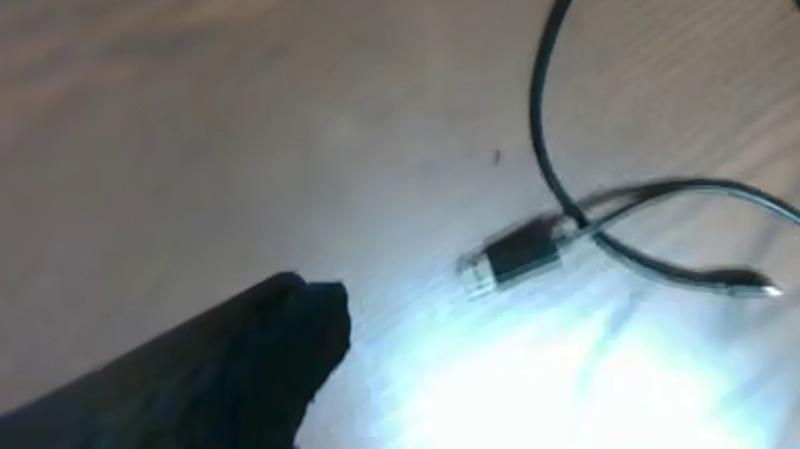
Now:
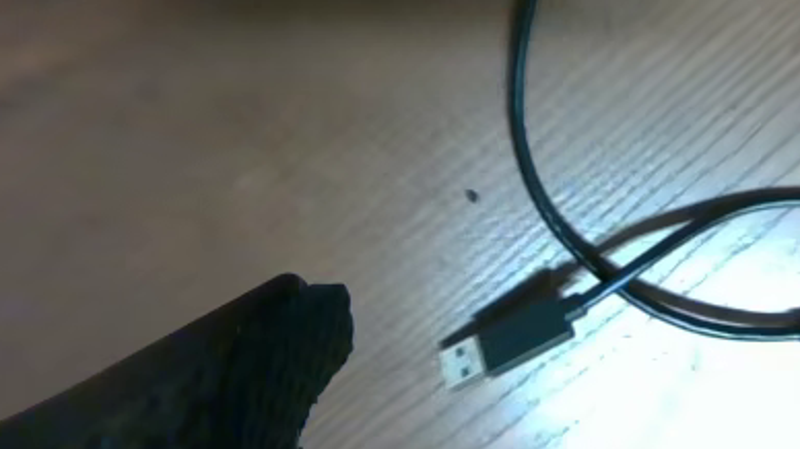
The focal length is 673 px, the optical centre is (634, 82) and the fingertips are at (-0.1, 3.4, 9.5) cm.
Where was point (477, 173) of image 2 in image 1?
[503, 140]
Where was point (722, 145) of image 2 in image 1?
[672, 143]
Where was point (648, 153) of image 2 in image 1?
[621, 142]
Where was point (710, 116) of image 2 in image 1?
[665, 121]
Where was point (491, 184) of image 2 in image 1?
[513, 148]
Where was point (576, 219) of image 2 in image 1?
[567, 183]
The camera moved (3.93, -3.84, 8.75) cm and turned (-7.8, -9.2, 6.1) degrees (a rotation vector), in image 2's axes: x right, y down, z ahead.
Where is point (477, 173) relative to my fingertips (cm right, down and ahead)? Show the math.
In image 1: (503, 140)
Lens distortion: small
Corrected for the turn = (503, 140) rotated by (7.8, 9.2, -6.1) degrees = (615, 56)
Parallax in x = 615 − 477 = 138 px
Pixels from centre = 615 − 634 = -19 px
Depth = (focal length × move right − pixels from centre × move ahead) ÷ parallax = (673 × 3.93 − (-19) × 8.75) ÷ 138 = (2644.89 − (-166.25)) ÷ 138 = 2811.14 ÷ 138 = 20.4 cm
Right of the camera = (x − centre x) × depth ÷ focal length = (477 − 634) × 20.4 ÷ 673 = -4.8 cm
Down from the camera = (y − centre y) × depth ÷ focal length = (173 − 82) × 20.4 ÷ 673 = 2.8 cm
Offset = (right, down, depth) − fingertips = (-4.8, 2.8, 20.4) − (-0.1, 3.4, 9.5) = (-4.7, -0.6, 10.9) cm
Would the fingertips close on that exact spot? no
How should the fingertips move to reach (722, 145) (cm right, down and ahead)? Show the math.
In image 1: (672, 143)
Lens distortion: small
Corrected for the turn = (672, 143) rotated by (7.8, 9.2, -6.1) degrees = (784, 41)
Parallax in y = 41 − 145 = -104 px
Pixels from centre = 41 − 82 = -41 px
Depth = (focal length × move down − pixels from centre × move ahead) ÷ parallax = (673 × (-3.84) − (-41) × 8.75) ÷ (-104) = (-2584.32 − (-358.75)) ÷ (-104) = -2225.57 ÷ (-104) = 21.4 cm
Right of the camera = (x − centre x) × depth ÷ focal length = (722 − 634) × 21.4 ÷ 673 = 2.8 cm
Down from the camera = (y − centre y) × depth ÷ focal length = (145 − 82) × 21.4 ÷ 673 = 2.0 cm
Offset = (right, down, depth) − fingertips = (2.8, 2.0, 21.4) − (-0.1, 3.4, 9.5) = (2.9, -1.4, 11.9) cm
Would the fingertips close on that exact spot? no
